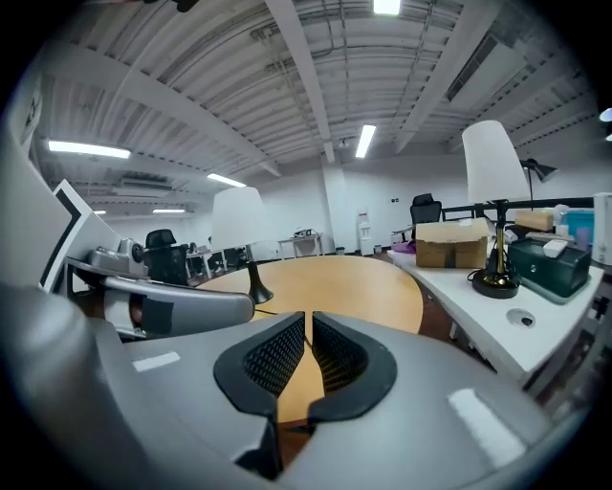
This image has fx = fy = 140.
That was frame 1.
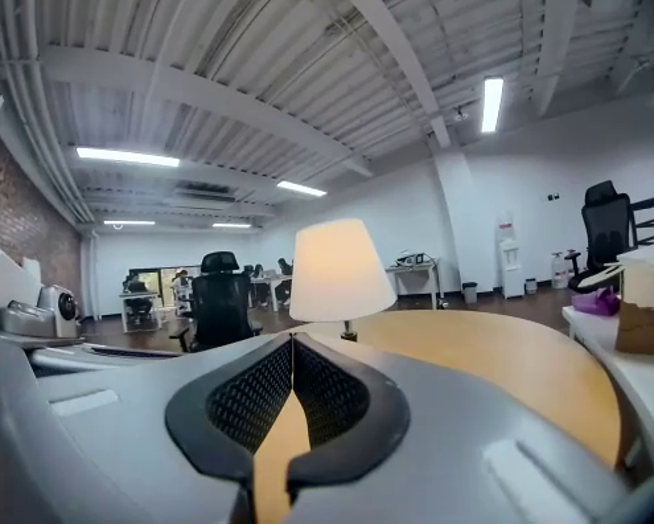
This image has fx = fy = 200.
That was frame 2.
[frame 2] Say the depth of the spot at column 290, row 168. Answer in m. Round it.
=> about 3.8 m
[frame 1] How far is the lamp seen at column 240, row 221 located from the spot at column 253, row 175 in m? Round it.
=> about 4.8 m
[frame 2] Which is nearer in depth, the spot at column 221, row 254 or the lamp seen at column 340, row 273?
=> the lamp seen at column 340, row 273
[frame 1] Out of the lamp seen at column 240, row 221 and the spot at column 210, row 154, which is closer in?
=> the lamp seen at column 240, row 221
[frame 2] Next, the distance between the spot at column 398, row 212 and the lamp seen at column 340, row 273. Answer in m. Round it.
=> about 4.0 m
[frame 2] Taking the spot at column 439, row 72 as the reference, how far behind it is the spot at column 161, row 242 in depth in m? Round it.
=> about 2.4 m
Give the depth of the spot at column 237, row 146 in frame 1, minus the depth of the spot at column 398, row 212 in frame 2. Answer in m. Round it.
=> -1.7 m
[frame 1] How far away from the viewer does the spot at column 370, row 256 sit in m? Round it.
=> about 3.6 m
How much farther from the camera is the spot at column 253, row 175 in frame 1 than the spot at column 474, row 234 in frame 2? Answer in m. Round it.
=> 1.2 m
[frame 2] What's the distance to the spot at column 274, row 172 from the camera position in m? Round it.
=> about 3.8 m
